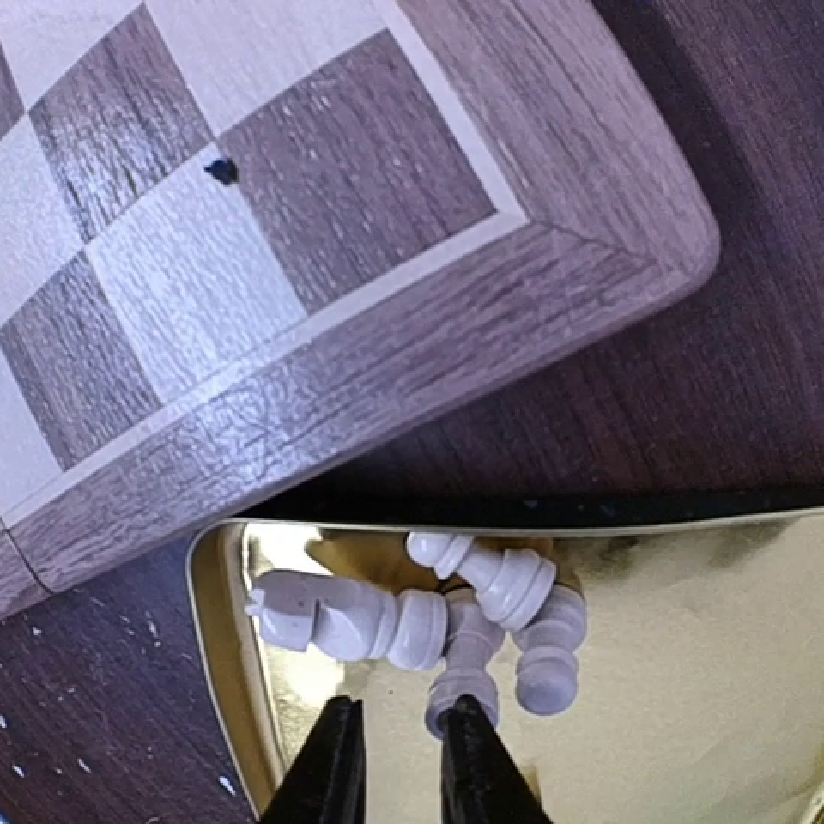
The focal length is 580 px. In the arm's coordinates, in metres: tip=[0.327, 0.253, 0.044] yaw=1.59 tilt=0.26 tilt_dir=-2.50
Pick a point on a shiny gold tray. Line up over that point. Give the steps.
Shiny gold tray: at (756, 651)
Where the gripper would land: (415, 668)
Gap right in the image ~ 0.079 m
Gap up in the image ~ -0.009 m, ignoring height (the point only appears above the landing spot because of the viewpoint)
Image right, in the arm's axes = (cos(yaw), sin(yaw)) = (cos(1.59), sin(1.59)) = (-0.019, 1.000)
Image up, in the arm's axes = (-sin(yaw), cos(yaw)) = (-1.000, -0.019)
Move = gap right * image right + gap up * image up = 0.079 * (-0.019, 1.000) + (-0.009) * (-1.000, -0.019) = (0.007, 0.079) m
Goal = tip + move = (0.327, 0.253) + (0.007, 0.079) = (0.334, 0.332) m
Distance to move = sqrt(0.007**2 + 0.079**2) = 0.079 m
Lined up already (within 0.02 m)? 0.079 >= 0.02, so no
